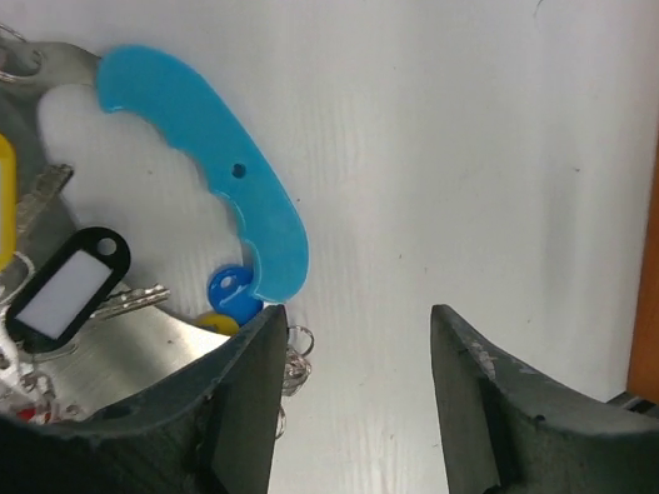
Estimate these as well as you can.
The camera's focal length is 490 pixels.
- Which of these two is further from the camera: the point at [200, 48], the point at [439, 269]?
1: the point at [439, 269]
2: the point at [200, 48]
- 1
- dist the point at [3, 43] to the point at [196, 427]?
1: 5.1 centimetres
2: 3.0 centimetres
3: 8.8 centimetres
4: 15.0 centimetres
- 4
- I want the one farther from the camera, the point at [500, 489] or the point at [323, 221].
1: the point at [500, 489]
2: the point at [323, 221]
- 2
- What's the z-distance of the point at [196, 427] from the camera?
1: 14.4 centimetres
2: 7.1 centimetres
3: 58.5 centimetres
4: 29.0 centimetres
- 2
